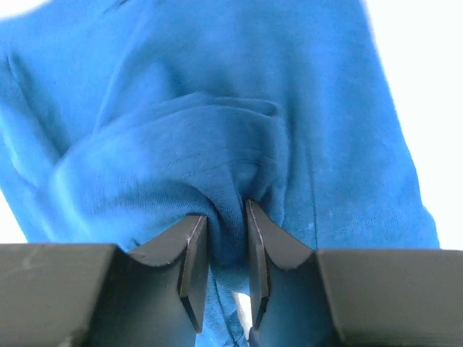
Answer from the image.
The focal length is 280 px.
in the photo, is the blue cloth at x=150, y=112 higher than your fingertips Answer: Yes.
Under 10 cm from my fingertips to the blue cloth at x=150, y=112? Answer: Yes.
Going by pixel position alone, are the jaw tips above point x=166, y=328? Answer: Yes.
